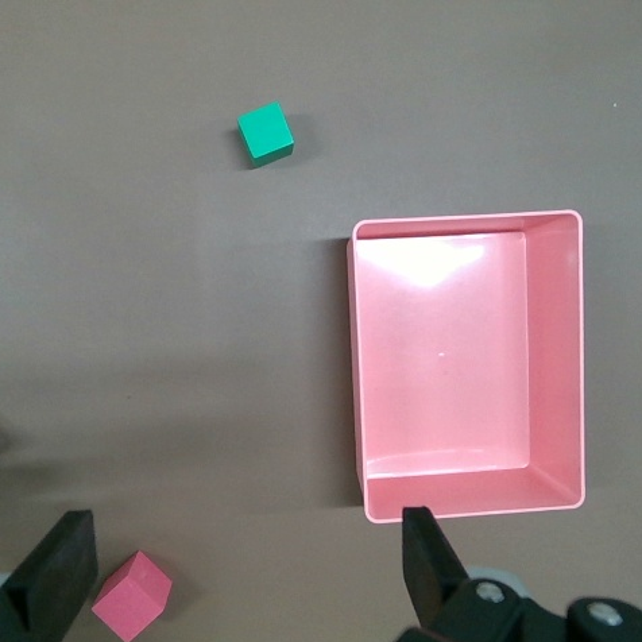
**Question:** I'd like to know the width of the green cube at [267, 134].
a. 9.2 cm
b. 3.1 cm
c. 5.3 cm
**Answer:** c

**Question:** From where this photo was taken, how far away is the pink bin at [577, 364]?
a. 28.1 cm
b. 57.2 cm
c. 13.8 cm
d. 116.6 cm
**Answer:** b

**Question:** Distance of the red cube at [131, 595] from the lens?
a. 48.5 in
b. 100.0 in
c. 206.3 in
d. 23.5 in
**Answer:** d

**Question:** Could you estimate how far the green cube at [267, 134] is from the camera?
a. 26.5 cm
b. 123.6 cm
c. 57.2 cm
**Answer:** c

